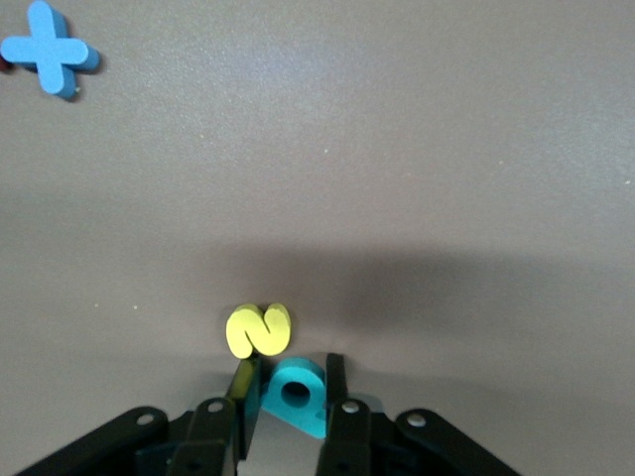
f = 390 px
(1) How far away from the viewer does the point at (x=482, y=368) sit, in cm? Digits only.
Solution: 16.0
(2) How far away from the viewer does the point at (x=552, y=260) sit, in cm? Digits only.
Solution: 15.3
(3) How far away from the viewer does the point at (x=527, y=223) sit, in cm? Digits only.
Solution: 15.1
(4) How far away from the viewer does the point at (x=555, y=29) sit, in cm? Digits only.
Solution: 14.1
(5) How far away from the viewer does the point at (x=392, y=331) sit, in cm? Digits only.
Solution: 15.7
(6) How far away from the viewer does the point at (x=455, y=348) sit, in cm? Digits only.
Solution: 15.8
